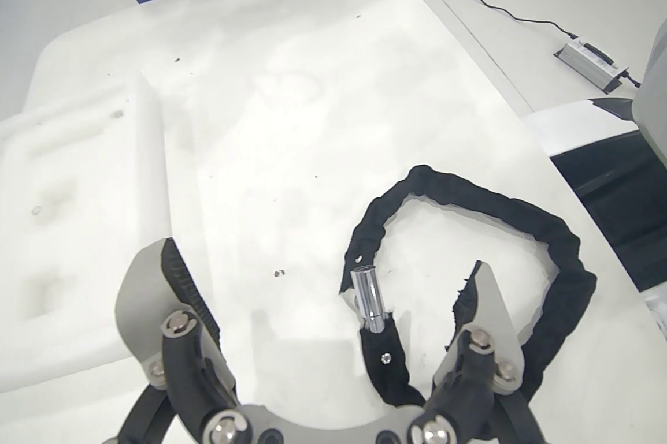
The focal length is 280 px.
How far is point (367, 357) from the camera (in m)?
0.198
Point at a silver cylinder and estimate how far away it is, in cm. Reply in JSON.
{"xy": [368, 300], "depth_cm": 19.4}
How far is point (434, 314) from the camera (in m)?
0.219
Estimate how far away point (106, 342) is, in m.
0.188
